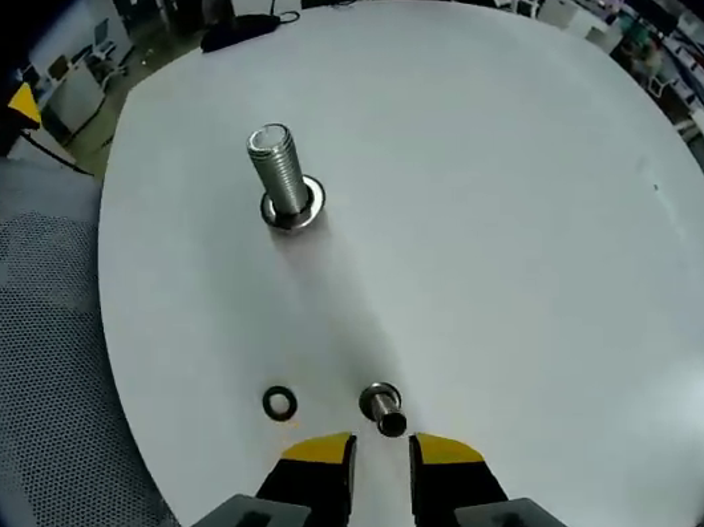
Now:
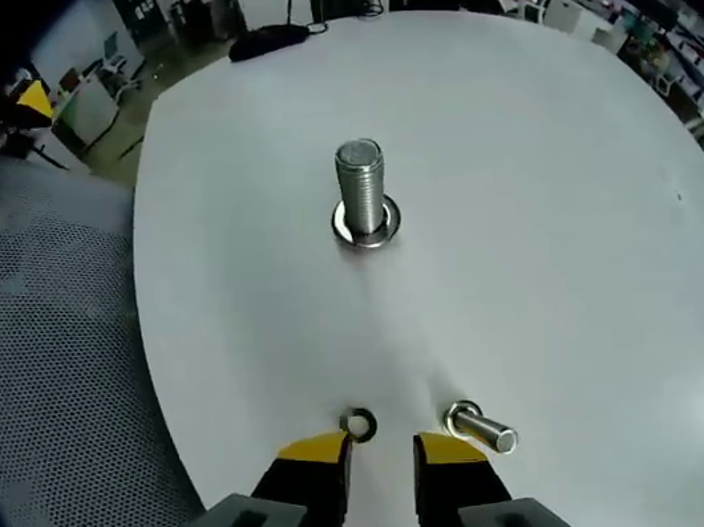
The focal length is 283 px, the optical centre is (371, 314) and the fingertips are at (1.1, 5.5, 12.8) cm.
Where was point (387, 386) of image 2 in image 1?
[313, 368]
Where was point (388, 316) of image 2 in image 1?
[312, 297]
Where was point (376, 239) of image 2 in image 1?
[300, 221]
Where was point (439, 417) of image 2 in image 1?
[359, 398]
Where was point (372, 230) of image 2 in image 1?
[296, 212]
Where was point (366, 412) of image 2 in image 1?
[285, 390]
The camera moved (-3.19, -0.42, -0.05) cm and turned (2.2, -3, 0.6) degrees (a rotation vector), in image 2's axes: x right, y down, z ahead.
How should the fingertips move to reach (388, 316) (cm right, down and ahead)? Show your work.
Same point in image 1: (312, 297)
Lens distortion: small
Corrected for the turn = (312, 297) rotated by (-2.2, 3, -0.6) degrees = (327, 309)
Parallax in x = 327 - 388 = -61 px
Pixels from centre = 327 - 371 = -44 px
Depth = (focal length · move right - pixels from centre · move ahead) / parallax = (283 · (-3.19) - (-44) · (-0.05)) / (-61) = (-902.77 - 2.2) / (-61) = -904.97 / (-61) = 14.8 cm
Right of the camera = (x - centre x) · depth / focal length = (388 - 371) · 14.8 / 283 = 0.9 cm
Down from the camera = (y - centre y) · depth / focal length = (316 - 314) · 14.8 / 283 = 0.1 cm
From the fingertips = (right, down, depth) - fingertips = (0.9, 0.1, 14.8) - (1.1, 5.5, 12.8) = (-0.2, -5.4, 2.0) cm
Would the fingertips close on that exact spot? no
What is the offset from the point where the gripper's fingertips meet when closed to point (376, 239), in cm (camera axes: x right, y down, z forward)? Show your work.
Same point in image 1: (300, 221)
Lens distortion: small
Corrected for the turn = (300, 221) rotated by (-2.2, 3, -0.6) degrees = (315, 235)
Parallax in x = 315 - 376 = -61 px
Pixels from centre = 315 - 371 = -56 px
Depth = (focal length · move right - pixels from centre · move ahead) / parallax = (283 · (-3.19) - (-56) · (-0.05)) / (-61) = (-902.77 - 2.8) / (-61) = -905.57 / (-61) = 14.8 cm
Right of the camera = (x - centre x) · depth / focal length = (376 - 371) · 14.8 / 283 = 0.3 cm
Down from the camera = (y - centre y) · depth / focal length = (239 - 314) · 14.8 / 283 = -3.9 cm
From the fingertips = (right, down, depth) - fingertips = (0.3, -3.9, 14.8) - (1.1, 5.5, 12.8) = (-0.8, -9.4, 2.0) cm
Would the fingertips close on that exact spot? no
